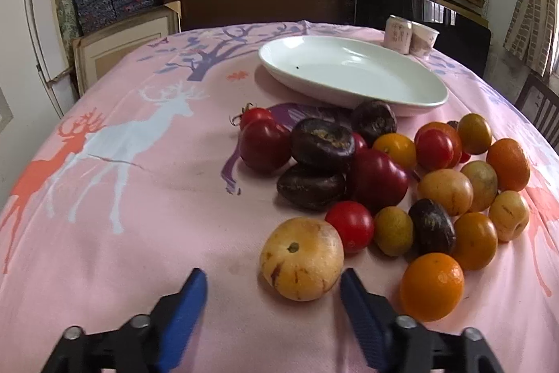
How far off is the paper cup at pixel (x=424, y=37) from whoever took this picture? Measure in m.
0.385 metres
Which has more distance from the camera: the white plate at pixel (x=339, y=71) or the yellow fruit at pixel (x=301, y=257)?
the white plate
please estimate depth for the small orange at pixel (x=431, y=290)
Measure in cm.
9.4 centimetres
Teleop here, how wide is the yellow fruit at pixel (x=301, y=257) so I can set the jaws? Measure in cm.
3.8 centimetres
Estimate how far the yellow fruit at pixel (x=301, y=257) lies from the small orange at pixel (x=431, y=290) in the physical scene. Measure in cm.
6.5 centimetres
